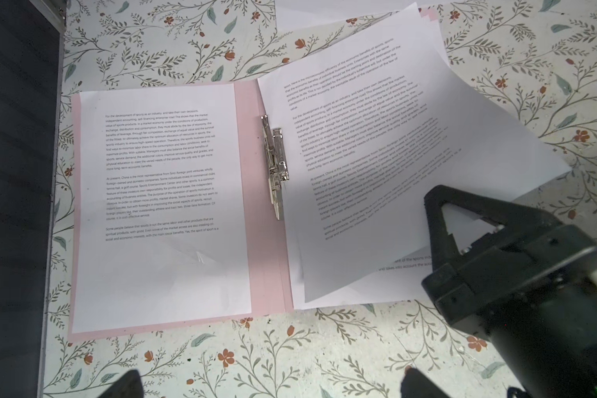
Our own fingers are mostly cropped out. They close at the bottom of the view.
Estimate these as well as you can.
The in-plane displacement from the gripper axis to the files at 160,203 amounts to 0.14 meters left and 0.03 meters down.
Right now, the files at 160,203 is 0.29 meters from the gripper tips.
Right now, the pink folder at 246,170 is 0.28 meters from the gripper tips.
